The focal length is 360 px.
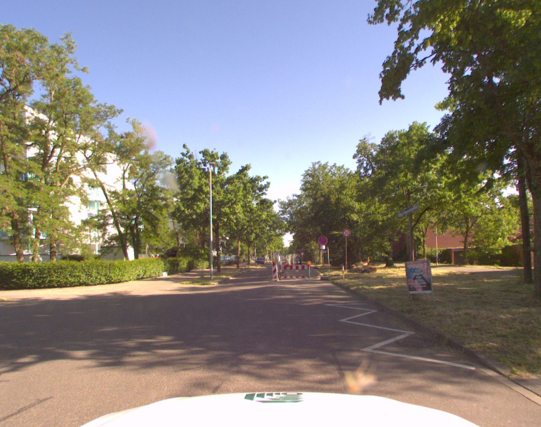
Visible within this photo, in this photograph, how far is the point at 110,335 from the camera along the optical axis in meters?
7.47

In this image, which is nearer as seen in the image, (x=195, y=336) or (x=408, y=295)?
(x=195, y=336)

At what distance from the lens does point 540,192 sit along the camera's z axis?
327 inches

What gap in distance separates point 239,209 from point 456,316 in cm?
2485

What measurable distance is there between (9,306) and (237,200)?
18.9 meters

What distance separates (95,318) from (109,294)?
8384 millimetres

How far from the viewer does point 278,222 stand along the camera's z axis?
5760 cm

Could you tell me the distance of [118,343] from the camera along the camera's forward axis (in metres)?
6.71

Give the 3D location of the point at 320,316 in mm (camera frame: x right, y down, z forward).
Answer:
(1274, 2618, 8894)

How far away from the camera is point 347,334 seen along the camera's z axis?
6.83m

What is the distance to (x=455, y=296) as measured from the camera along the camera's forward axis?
10.1 meters

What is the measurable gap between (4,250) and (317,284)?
112ft

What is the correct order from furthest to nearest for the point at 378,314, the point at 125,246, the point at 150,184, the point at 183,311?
the point at 125,246 > the point at 150,184 > the point at 183,311 > the point at 378,314

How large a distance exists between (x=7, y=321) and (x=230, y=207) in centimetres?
2505

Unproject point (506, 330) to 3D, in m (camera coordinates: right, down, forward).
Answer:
(3.97, 1.94, 5.83)

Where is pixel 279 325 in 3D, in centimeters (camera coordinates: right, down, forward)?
(19, 250, 776)

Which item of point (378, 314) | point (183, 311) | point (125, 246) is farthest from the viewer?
point (125, 246)

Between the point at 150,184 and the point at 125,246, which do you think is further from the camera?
the point at 125,246

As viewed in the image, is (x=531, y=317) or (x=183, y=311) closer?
(x=531, y=317)

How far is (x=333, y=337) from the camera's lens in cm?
647

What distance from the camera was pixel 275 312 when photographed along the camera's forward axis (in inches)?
384

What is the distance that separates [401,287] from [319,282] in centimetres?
777

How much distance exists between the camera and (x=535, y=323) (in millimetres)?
6293
